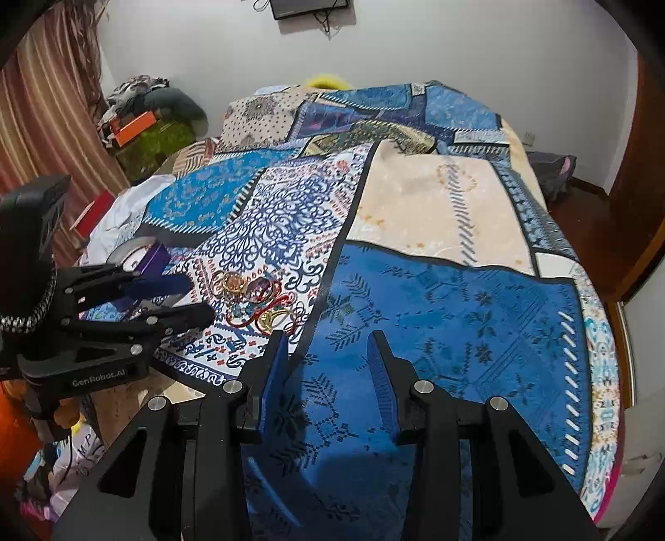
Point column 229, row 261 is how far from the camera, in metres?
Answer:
0.203
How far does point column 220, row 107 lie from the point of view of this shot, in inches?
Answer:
54.1
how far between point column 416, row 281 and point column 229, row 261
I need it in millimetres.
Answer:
146
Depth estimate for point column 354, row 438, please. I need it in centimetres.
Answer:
9.6
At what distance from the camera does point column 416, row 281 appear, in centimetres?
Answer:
16.7
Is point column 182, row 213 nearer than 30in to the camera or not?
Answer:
Yes.
